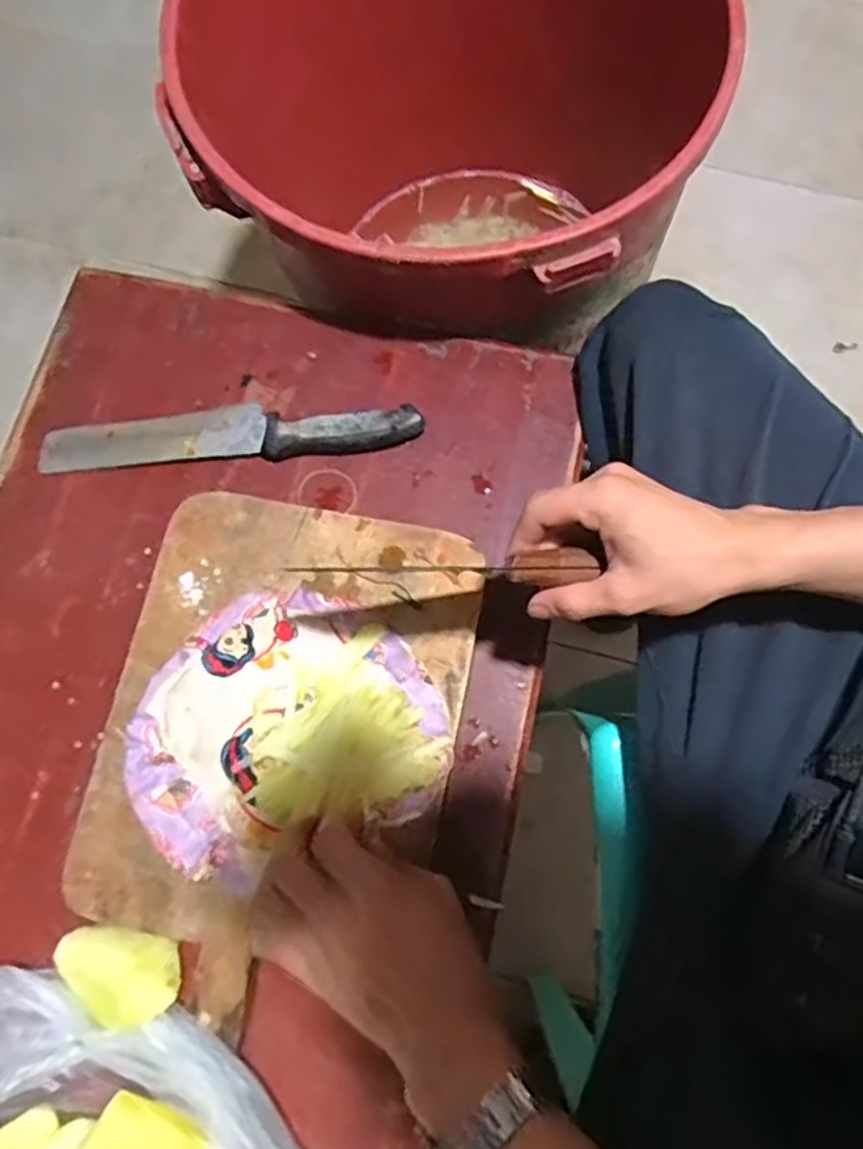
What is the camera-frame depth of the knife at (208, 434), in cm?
57.1
